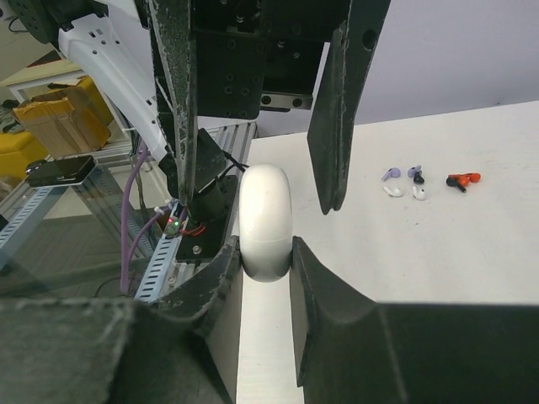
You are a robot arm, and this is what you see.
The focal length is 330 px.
Which one's further back, the earbuds or the white case?
Answer:
the earbuds
I'm about to grab the white case. How wide is it? Roughly is fine.
Answer:
about 2 centimeters
How long is the white case from one end to the other? Roughly is fine.
Answer:
about 5 centimeters
